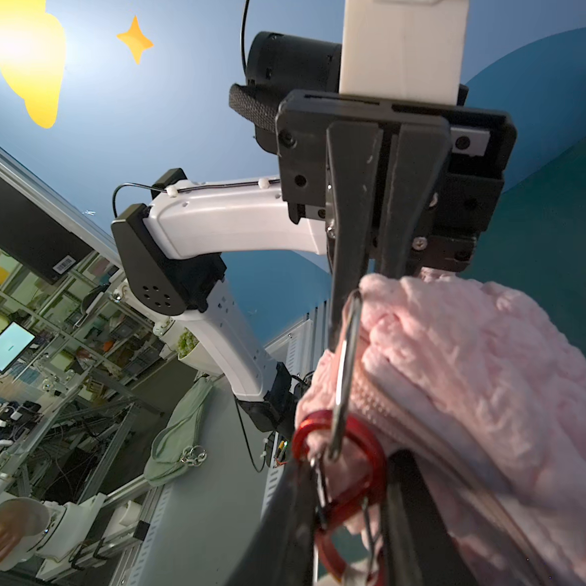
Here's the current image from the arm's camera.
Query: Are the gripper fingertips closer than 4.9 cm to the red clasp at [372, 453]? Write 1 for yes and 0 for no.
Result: 1
